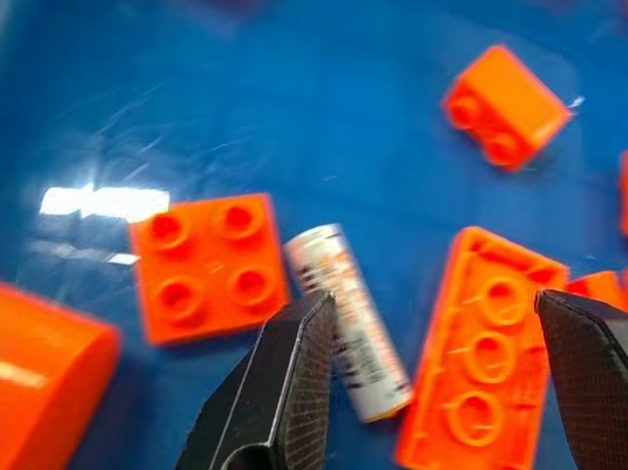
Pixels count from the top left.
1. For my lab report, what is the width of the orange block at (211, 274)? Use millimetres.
32 mm
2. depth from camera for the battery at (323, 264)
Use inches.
4.5 in
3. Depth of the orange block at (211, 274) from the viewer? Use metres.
0.106 m
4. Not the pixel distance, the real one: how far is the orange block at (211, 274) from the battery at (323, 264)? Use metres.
0.026 m
